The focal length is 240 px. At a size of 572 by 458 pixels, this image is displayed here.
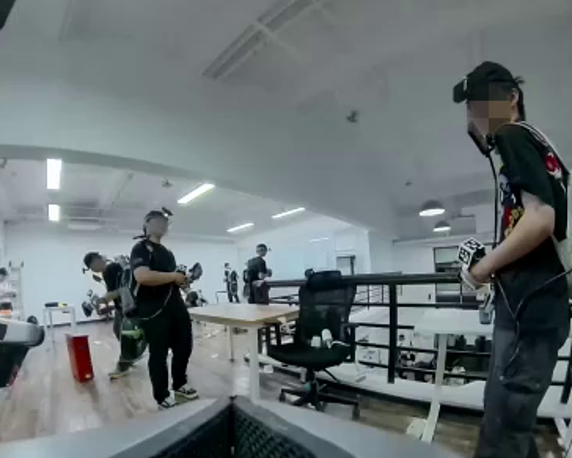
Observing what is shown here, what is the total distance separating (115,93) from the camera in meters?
1.77

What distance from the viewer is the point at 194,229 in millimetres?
5647

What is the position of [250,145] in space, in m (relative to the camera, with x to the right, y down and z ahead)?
(-0.409, -1.040, 2.944)

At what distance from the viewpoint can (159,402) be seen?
4.712 feet

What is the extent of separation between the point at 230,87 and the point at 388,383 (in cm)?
356.1

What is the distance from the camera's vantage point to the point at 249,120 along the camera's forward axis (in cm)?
302.8

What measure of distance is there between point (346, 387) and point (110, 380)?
247.6cm

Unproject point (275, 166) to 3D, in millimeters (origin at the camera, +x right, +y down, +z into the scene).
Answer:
(-122, -836, 3217)

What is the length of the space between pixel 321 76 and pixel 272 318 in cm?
266.4

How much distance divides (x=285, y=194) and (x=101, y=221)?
5.04 m

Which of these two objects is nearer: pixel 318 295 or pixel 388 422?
pixel 388 422

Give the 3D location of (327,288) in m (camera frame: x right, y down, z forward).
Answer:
(0.378, 0.516, 2.079)

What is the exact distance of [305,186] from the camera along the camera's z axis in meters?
3.66

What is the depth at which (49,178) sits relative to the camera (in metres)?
2.63

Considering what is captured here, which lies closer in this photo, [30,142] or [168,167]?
[30,142]

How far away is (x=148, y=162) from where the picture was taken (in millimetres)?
1916

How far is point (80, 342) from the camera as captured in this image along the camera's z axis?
1.76m

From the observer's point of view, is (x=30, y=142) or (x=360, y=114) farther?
(x=360, y=114)

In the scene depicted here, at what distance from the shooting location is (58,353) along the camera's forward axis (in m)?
2.34

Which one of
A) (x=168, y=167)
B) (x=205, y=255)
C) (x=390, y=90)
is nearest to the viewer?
(x=168, y=167)

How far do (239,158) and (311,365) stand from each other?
7.574 ft

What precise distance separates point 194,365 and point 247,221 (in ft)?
13.57

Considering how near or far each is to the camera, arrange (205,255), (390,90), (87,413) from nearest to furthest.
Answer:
(87,413)
(390,90)
(205,255)
